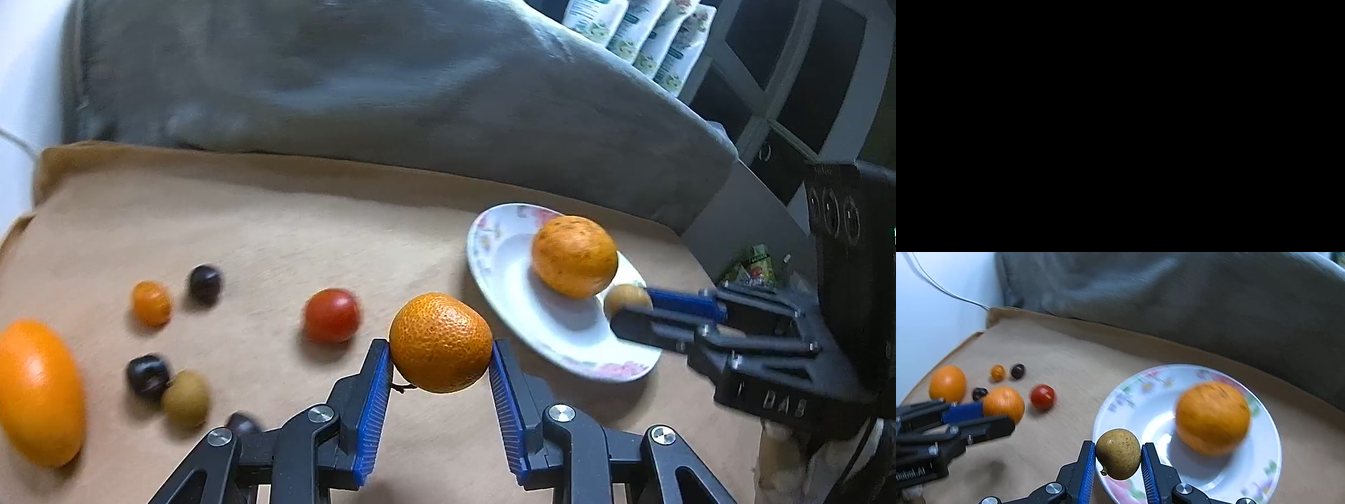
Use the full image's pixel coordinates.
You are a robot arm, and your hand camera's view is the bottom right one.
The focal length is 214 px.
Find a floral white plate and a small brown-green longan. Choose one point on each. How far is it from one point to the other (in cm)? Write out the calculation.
Floral white plate: at (1124, 397), depth ~ 21.8 cm
Small brown-green longan: at (1118, 459), depth ~ 10.9 cm
Difference in the image plane ~ 3.2 cm
Depth difference = 21.8 - 10.9 = 10.9 cm
Total distance = sqrt(difference in the image plane**2 + depth difference**2) = sqrt(3.2**2 + 10.9**2) = 11.4 cm
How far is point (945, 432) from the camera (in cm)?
10.7
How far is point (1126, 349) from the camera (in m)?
0.301
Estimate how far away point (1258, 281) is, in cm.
16.1
